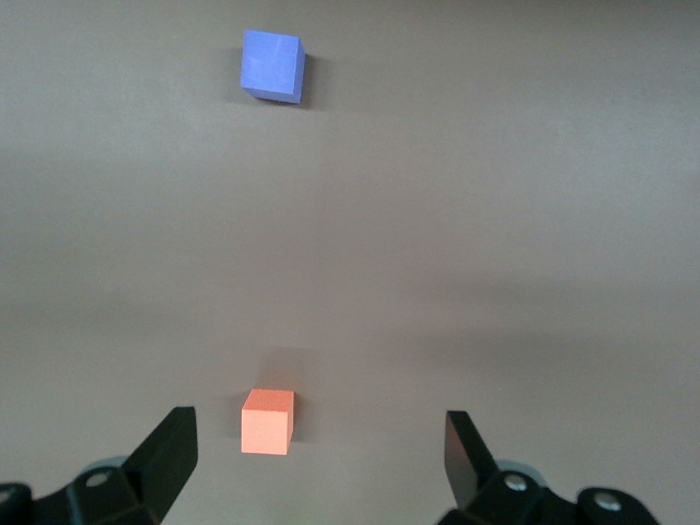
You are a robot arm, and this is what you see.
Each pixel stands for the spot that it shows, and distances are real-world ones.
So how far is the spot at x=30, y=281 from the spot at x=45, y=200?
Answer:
11.5 cm
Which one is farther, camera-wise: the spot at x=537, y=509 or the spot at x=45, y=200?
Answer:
The spot at x=45, y=200 is further away.
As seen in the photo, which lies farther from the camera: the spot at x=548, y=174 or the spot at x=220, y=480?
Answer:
The spot at x=220, y=480 sits farther back.
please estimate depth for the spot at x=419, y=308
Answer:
Approximately 58.0 cm.
